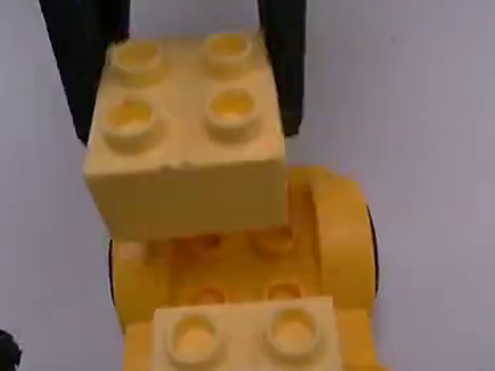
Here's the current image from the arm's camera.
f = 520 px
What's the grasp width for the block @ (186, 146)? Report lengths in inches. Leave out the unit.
1.3
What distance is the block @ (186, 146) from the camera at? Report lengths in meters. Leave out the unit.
0.087
